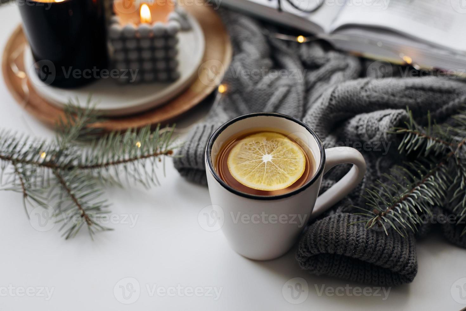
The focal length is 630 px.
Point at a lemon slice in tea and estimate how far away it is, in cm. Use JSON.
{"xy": [266, 161], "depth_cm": 48.4}
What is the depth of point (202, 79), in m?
0.665
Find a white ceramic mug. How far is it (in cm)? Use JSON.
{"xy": [280, 210], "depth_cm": 45.7}
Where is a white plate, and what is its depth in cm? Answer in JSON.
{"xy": [130, 94], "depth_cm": 64.0}
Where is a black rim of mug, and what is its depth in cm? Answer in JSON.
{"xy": [255, 196], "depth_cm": 44.5}
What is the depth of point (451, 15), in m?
0.659
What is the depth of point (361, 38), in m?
0.661
